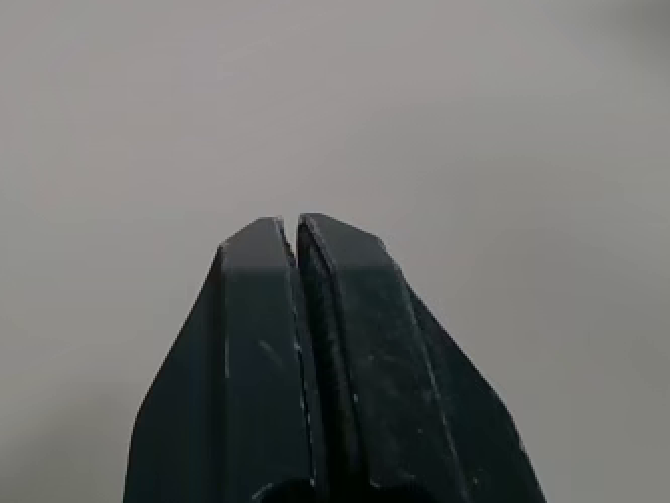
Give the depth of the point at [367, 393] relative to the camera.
About 6.7 cm
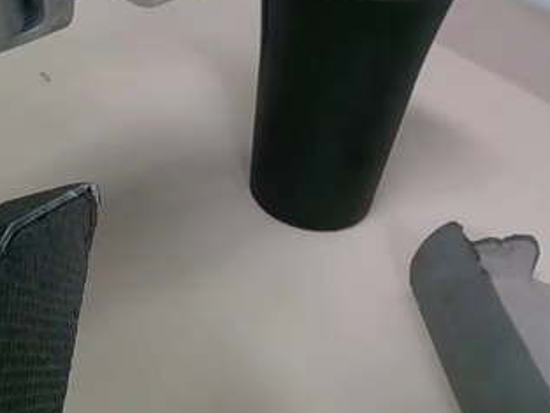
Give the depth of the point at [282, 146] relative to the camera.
About 27.7 cm
